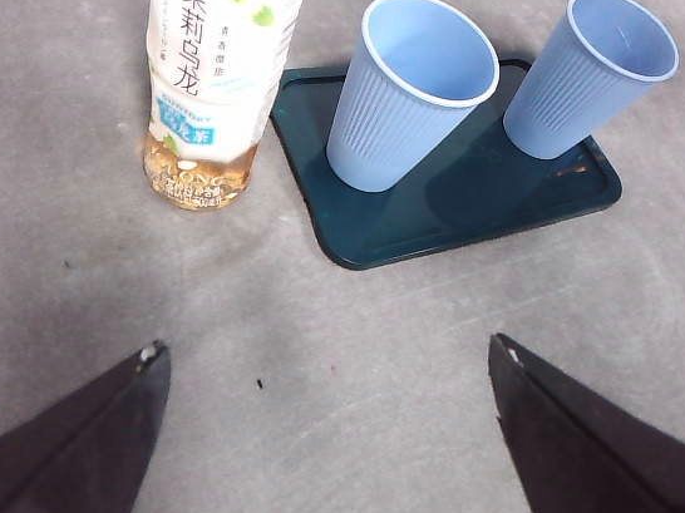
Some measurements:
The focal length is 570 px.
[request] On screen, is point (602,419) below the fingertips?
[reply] yes
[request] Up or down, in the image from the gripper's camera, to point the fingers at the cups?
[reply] up
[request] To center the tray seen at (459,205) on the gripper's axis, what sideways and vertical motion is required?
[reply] right: 91 mm, down: 62 mm
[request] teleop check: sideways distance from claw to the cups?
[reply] right: 40 mm
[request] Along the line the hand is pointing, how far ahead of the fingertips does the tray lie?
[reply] 278 mm
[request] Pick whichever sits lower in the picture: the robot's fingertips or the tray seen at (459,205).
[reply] the robot's fingertips
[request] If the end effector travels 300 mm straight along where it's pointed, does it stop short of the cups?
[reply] no
